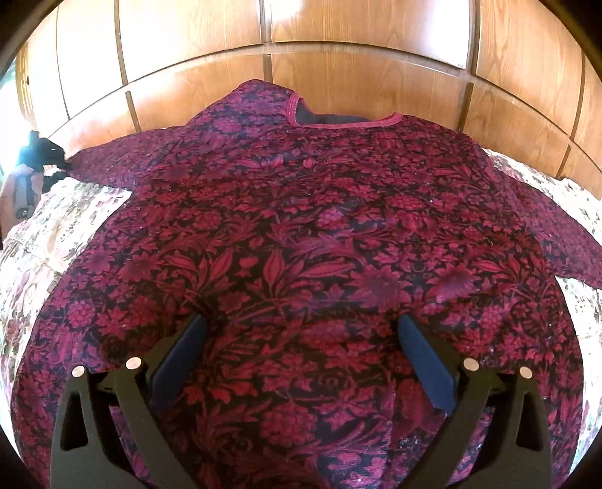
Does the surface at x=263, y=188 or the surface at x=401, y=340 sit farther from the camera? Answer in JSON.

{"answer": "surface at x=263, y=188"}

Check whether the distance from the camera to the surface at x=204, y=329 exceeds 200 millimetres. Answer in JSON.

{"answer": false}

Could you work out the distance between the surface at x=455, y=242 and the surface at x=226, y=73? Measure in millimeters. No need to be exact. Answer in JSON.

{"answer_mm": 490}

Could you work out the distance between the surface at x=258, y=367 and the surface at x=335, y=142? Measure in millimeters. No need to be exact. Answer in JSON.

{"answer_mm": 204}

